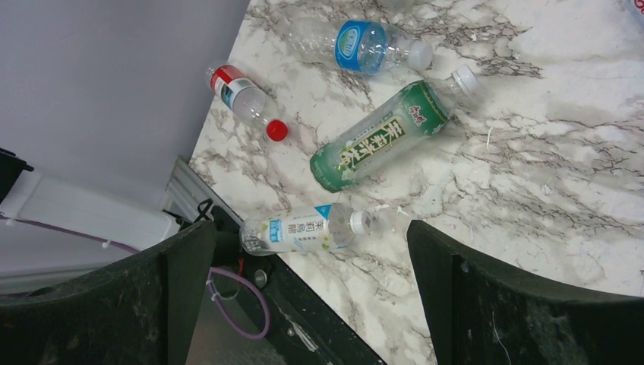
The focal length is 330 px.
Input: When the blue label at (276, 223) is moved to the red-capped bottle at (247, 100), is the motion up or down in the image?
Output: up
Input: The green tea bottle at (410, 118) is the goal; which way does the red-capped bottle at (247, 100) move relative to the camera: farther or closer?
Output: closer
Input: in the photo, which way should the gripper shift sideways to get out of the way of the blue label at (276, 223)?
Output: right
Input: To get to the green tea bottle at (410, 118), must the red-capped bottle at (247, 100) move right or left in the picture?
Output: right
